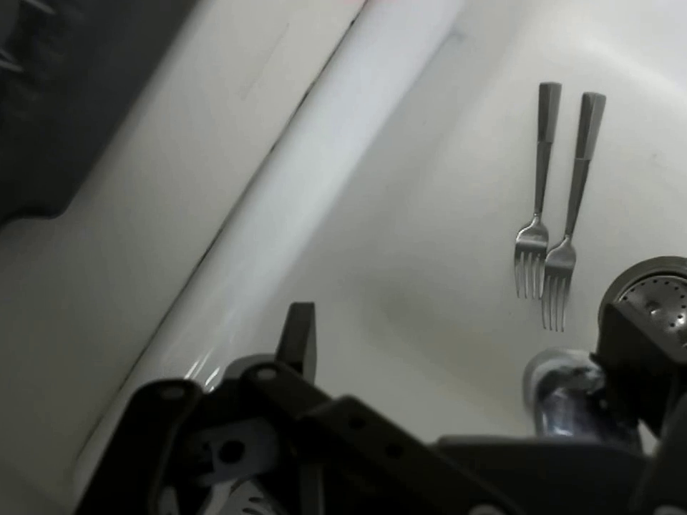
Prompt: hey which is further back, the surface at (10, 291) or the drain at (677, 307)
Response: the drain at (677, 307)

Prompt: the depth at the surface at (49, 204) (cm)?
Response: 31.3cm

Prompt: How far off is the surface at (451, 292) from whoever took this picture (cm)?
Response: 47.5cm

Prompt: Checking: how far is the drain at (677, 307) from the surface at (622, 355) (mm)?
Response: 383mm

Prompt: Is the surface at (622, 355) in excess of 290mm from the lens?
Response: no

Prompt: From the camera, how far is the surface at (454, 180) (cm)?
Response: 46.5cm

